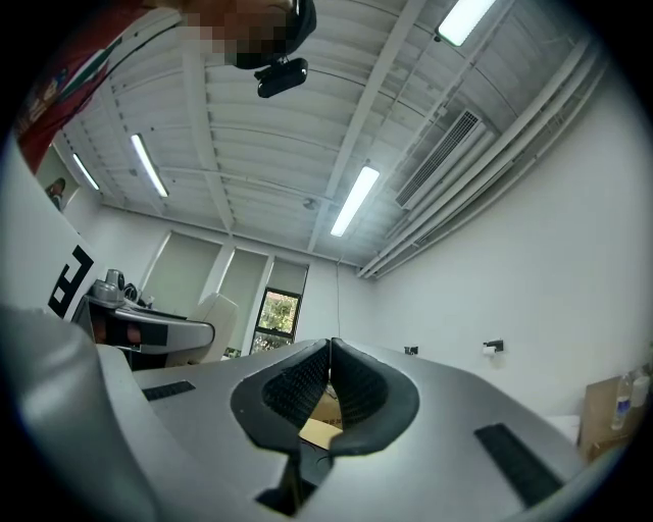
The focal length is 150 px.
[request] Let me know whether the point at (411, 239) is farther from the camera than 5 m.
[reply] no
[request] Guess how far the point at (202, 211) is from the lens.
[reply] about 2.97 m
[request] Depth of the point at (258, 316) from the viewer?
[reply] about 3.09 m
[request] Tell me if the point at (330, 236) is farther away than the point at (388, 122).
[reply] yes
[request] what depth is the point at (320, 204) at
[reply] about 2.35 m
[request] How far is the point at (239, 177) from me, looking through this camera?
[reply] about 1.94 m
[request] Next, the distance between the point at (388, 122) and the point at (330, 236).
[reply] about 2.29 m
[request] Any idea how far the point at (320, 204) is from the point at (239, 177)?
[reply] about 1.31 m
